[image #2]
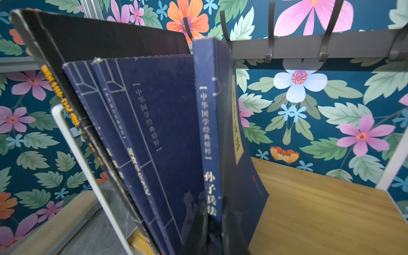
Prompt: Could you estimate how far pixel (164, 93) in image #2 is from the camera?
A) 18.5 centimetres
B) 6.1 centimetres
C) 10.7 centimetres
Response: C

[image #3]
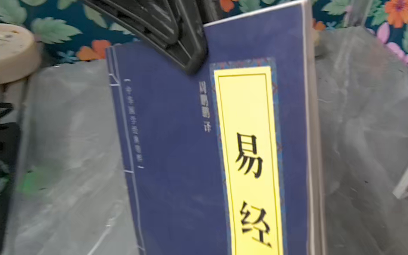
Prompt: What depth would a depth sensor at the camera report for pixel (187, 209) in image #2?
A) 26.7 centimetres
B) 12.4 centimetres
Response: B

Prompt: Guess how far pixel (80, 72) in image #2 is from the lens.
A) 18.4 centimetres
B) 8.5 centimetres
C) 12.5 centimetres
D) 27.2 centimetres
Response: B

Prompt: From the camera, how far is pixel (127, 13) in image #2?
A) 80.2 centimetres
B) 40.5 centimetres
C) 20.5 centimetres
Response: B

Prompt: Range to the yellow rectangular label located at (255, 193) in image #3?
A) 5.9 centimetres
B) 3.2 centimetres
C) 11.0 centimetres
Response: C

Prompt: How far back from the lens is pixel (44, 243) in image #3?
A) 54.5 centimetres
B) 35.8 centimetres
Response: B

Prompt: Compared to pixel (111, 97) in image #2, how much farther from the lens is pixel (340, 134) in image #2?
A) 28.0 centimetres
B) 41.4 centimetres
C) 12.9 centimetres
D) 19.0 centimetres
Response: D

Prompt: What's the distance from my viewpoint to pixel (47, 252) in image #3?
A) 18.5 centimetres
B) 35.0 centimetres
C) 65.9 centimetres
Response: B

